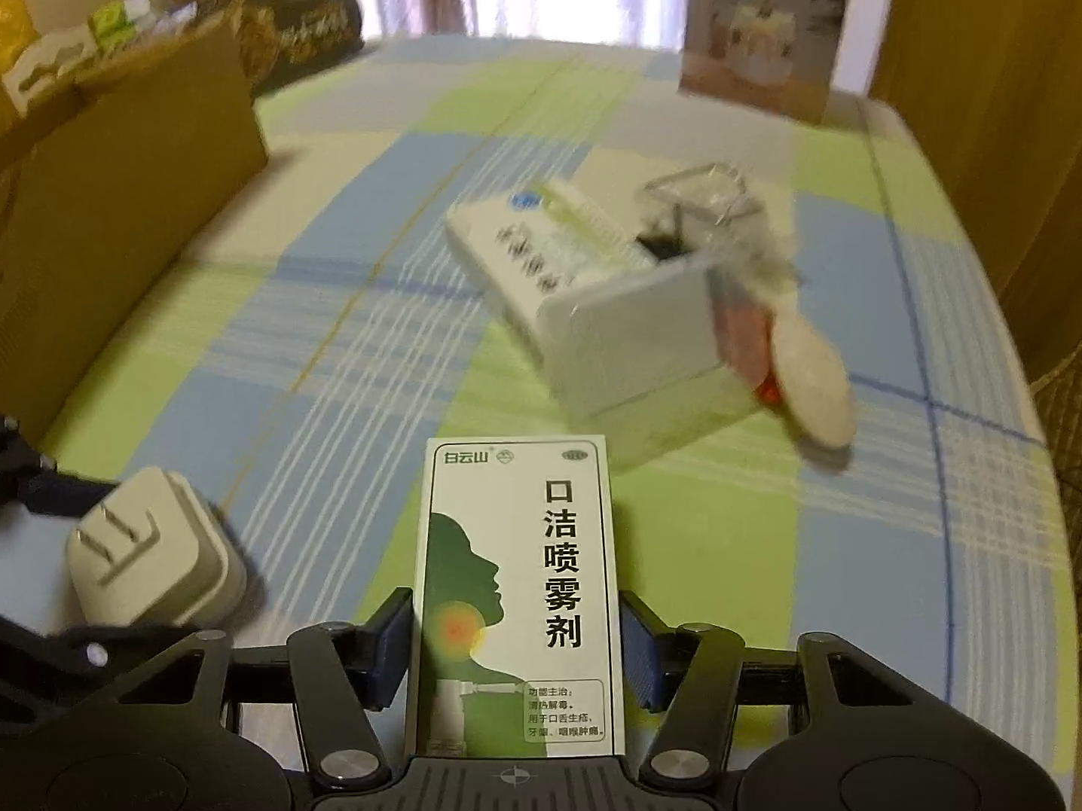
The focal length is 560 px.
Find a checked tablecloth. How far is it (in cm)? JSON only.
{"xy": [334, 368], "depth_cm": 25.1}
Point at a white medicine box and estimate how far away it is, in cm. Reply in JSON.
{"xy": [554, 248], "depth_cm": 24.9}
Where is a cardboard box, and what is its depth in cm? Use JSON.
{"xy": [85, 233], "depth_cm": 23.0}
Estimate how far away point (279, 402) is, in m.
0.242
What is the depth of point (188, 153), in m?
0.289
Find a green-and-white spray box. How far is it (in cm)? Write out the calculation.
Position in the image: (520, 594)
Opposite edges: (416, 600), (618, 594)
Span in the image = √((618 − 416)² + (600 − 594)²) = 202 px
Real span ≈ 4.4 cm
Distance from the camera = focal length × real span / span in the image = 560 × 4.4 / 202 = 12.2 cm
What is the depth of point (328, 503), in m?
0.213
